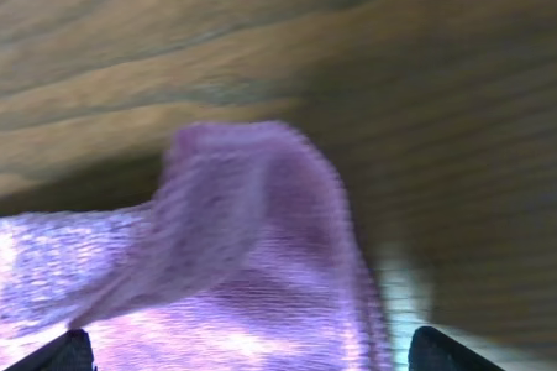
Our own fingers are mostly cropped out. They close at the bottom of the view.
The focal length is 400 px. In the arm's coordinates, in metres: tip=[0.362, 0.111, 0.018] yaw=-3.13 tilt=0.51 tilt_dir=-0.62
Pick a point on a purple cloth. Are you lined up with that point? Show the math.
Purple cloth: pixel (213, 283)
Going straight down, the gripper lands at: (281, 319)
Offset right in the picture: about -0.023 m
Offset up in the picture: about 0.008 m
Picture right, in the arm's axes = (cos(yaw), sin(yaw)) = (cos(-3.13), sin(-3.13)) = (-1.000, -0.012)
Picture up, in the arm's axes = (-sin(yaw), cos(yaw)) = (0.012, -1.000)
Move = offset right * picture right + offset up * picture up = -0.023 * (-1.000, -0.012) + 0.008 * (0.012, -1.000) = (0.023, -0.008) m
New position = tip + move = (0.362, 0.111) + (0.023, -0.008) = (0.385, 0.103) m
Distance to move = sqrt(0.023^2 + (-0.008)^2) = 0.024 m
Lined up (within 0.02 m)? 0.024 >= 0.02, so no
